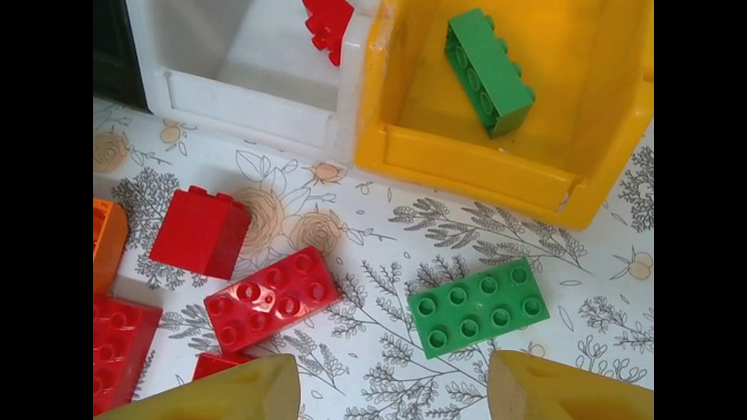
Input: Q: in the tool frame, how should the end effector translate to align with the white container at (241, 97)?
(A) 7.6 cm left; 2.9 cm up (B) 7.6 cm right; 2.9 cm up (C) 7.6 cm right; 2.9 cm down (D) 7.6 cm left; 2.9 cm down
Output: A
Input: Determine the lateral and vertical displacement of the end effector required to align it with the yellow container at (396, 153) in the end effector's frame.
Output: 0.4 cm right; 0.6 cm up
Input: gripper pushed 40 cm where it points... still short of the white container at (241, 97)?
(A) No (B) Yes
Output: A
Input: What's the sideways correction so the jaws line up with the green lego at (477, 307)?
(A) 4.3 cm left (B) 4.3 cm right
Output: B
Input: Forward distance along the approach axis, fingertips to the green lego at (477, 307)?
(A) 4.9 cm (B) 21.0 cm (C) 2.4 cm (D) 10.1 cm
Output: D
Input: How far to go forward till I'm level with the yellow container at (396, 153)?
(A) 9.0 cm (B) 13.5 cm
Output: B
